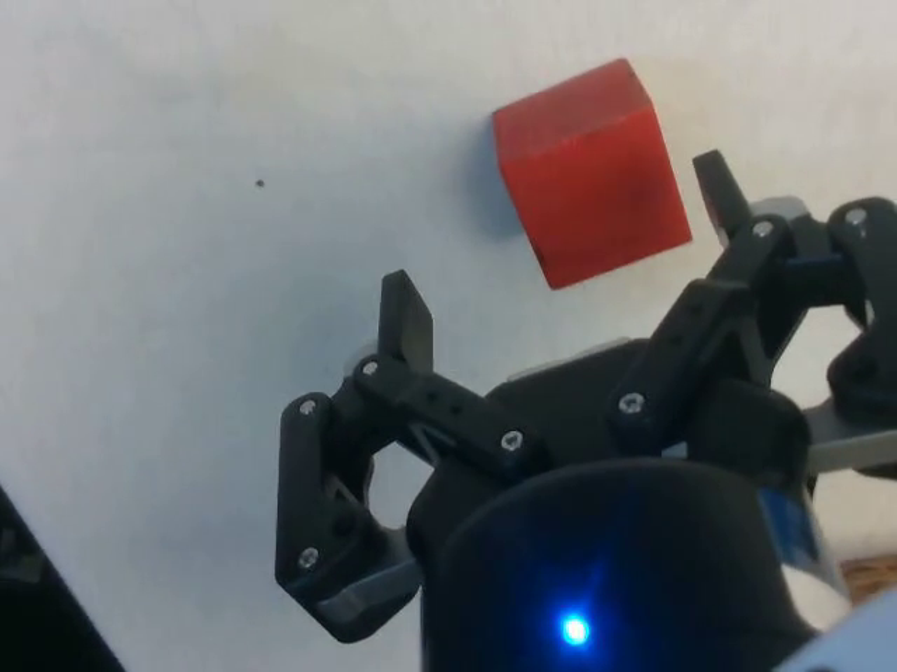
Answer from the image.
Operator: To grasp the red cube, what opening width is needed? Measure in cm.
Robot: About 4.8 centimeters.
